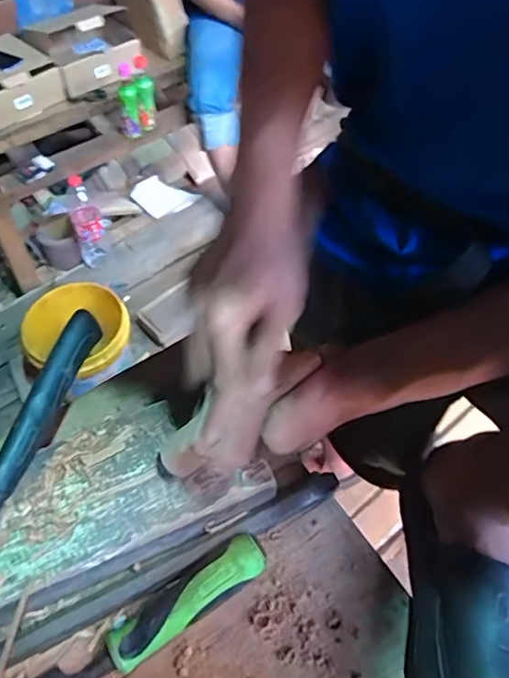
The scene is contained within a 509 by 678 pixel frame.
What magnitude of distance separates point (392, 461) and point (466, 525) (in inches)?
6.19

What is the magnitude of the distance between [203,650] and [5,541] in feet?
0.553

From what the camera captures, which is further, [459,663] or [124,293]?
[124,293]

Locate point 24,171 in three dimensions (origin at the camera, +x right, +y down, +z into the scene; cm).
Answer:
(-58.7, -42.8, 127.5)

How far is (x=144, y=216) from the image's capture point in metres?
1.711

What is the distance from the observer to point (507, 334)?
336mm

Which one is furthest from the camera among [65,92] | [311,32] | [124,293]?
[124,293]

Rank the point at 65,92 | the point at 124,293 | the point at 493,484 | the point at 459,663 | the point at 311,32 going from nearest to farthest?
the point at 311,32 < the point at 459,663 < the point at 493,484 < the point at 65,92 < the point at 124,293

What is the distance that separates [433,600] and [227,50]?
139.6 cm

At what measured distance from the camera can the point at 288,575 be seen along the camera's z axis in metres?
0.447

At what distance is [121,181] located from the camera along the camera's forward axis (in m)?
1.824

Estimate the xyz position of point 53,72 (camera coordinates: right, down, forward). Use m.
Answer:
(-0.548, -0.730, 1.342)

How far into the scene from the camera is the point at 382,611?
0.434 meters

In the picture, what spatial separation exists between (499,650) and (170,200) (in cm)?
157.7

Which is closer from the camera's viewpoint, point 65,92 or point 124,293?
point 65,92

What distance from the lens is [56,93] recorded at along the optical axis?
4.524ft

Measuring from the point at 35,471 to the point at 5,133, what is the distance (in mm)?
1217

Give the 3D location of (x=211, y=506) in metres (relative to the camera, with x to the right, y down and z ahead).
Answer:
(-0.035, 0.128, 0.428)

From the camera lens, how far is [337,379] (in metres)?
0.380

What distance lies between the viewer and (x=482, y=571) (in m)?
0.412

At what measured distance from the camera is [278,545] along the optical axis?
460mm

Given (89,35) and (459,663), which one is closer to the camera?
(459,663)

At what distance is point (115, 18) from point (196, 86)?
0.341 metres
